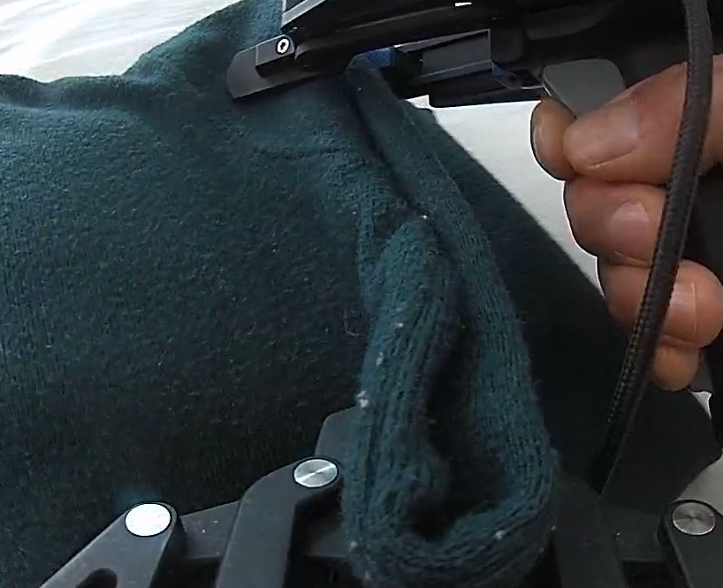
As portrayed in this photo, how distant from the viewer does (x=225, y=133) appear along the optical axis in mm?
150

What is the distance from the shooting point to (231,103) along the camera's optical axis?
0.512ft

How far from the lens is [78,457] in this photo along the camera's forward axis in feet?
0.351

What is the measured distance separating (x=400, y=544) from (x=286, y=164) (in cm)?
10.9

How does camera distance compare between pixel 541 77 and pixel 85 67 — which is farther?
pixel 85 67

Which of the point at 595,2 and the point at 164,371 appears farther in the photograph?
the point at 164,371

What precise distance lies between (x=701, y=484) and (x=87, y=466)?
0.645 feet

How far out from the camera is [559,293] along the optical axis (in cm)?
15.0

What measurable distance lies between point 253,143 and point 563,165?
0.086 metres

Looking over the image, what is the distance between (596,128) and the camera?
95 mm

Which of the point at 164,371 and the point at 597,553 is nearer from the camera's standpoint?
the point at 597,553

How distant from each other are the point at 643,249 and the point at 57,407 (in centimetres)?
12.7

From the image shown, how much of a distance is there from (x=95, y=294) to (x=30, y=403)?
3.1 centimetres

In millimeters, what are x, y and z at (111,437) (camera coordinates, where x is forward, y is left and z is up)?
(111, 56, -33)

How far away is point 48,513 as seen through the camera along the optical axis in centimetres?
10.1

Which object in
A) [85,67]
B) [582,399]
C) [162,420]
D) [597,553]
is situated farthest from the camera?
[85,67]

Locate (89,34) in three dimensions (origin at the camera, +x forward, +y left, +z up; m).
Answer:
(0.326, 0.201, 0.177)

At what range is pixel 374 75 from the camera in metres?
0.142

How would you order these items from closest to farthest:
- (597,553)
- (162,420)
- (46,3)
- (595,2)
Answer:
(597,553), (595,2), (162,420), (46,3)

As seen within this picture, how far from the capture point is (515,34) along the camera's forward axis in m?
0.102

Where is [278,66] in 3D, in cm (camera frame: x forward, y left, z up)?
(14.3, 2.4, 6.3)

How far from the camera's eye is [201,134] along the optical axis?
14.8 centimetres
